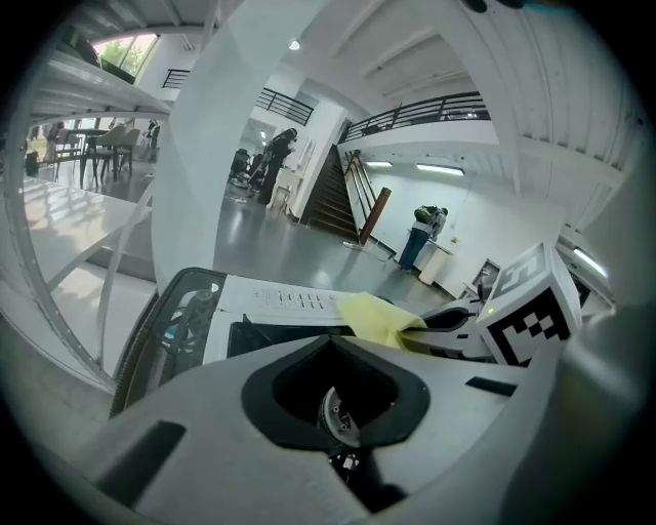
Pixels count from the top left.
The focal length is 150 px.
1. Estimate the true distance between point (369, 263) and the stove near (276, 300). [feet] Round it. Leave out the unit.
8
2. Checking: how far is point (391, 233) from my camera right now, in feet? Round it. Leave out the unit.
12
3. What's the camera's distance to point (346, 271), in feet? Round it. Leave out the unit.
6
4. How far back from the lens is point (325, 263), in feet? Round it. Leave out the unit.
6
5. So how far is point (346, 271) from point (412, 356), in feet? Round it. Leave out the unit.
6
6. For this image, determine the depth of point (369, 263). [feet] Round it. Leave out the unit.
8
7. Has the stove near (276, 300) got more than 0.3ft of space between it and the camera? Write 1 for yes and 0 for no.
1
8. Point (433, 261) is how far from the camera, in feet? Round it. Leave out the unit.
9
